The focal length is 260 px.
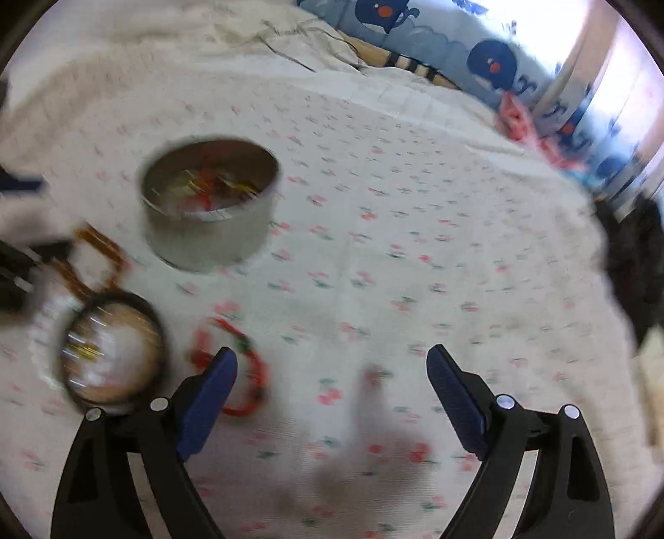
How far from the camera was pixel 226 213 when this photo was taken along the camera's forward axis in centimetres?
12.8

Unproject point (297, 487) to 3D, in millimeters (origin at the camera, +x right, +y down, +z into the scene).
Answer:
(-16, 99, 88)

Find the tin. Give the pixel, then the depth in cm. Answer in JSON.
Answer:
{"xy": [212, 234], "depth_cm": 13.4}

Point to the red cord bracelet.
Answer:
(246, 378)

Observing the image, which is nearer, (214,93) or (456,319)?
(456,319)

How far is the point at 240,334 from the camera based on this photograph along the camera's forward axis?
0.136m

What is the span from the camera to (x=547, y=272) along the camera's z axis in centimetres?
26.3

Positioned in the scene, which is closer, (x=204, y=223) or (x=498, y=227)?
(x=204, y=223)

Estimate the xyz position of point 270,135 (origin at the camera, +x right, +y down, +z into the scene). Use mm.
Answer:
(-72, -160, 277)

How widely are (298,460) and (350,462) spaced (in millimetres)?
26

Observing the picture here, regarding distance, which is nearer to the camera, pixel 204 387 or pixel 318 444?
pixel 204 387

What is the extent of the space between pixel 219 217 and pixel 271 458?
12.2cm

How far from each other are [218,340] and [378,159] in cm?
27.5

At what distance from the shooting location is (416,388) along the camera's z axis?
0.145 meters

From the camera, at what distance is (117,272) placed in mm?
130

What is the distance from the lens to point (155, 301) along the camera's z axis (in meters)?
0.132

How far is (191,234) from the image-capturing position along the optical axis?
12.8cm

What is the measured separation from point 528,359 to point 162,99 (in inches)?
21.44

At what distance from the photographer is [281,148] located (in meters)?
0.265
